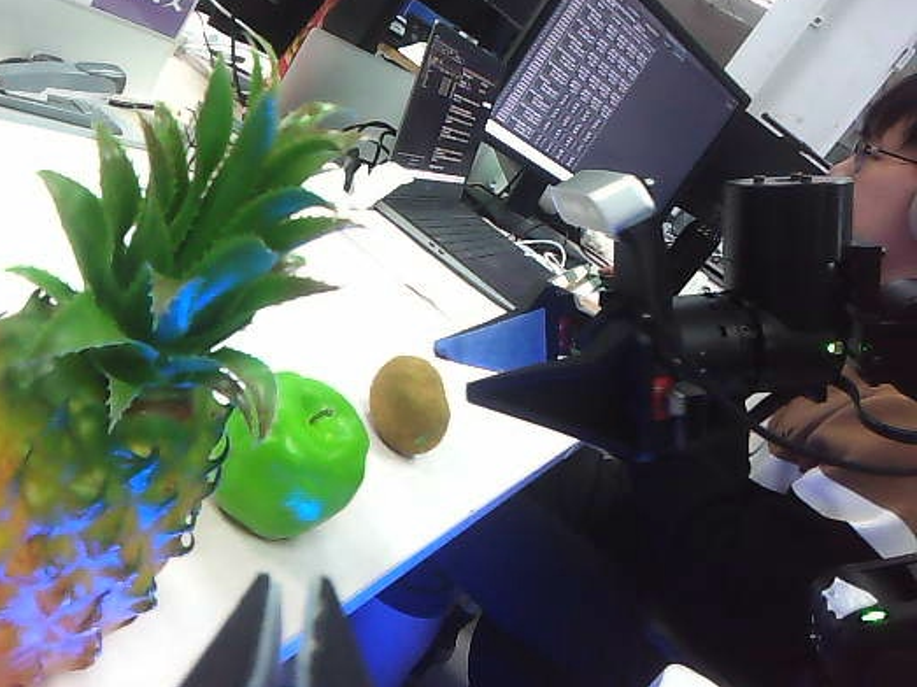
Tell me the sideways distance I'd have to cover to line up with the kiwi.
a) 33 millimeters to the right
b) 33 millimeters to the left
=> a
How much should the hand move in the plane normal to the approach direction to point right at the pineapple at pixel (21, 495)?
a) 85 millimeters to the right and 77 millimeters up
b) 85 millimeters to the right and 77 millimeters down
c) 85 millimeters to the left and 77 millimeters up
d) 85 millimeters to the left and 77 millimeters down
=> d
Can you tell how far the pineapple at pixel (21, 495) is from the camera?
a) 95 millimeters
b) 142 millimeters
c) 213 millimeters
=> c
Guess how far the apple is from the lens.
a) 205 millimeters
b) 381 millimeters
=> b
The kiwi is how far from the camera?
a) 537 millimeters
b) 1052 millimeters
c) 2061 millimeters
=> a
